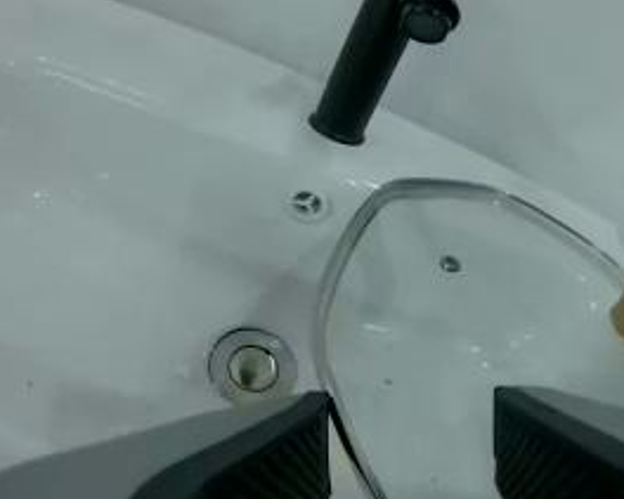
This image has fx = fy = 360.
What's the camera depth reading for the drain at (249, 367)? Tell me briefly. Answer: From where the picture was taken, the drain at (249, 367) is about 271 millimeters away.
What's the camera depth reading for the point at (204, 400)? Tell me briefly. Answer: From where the picture was taken, the point at (204, 400) is about 252 millimeters away.
What's the camera depth reading for the point at (239, 46)? Tell me briefly. Answer: From where the picture was taken, the point at (239, 46) is about 329 millimeters away.
What's the camera depth reading for the point at (114, 410)? Tell me briefly. Answer: From where the picture was taken, the point at (114, 410) is about 229 millimeters away.
What's the camera depth reading for the point at (258, 225)? Tell me briefly. Answer: From where the picture was taken, the point at (258, 225) is about 269 millimeters away.
What's the camera depth reading for the point at (481, 334)? Tell me briefly. Answer: From where the picture was taken, the point at (481, 334) is about 293 millimeters away.
